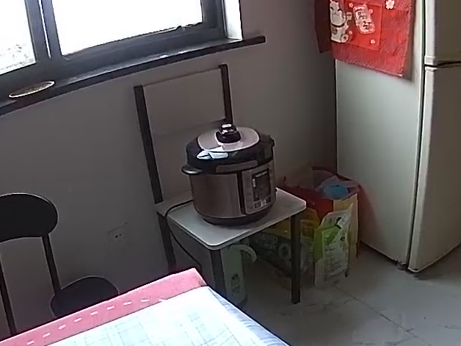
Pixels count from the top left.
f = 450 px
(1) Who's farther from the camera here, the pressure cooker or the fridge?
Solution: Ranking the pressure cooker and the fridge by depth, the farther comes out as the fridge.
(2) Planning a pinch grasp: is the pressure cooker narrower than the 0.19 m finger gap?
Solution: nope
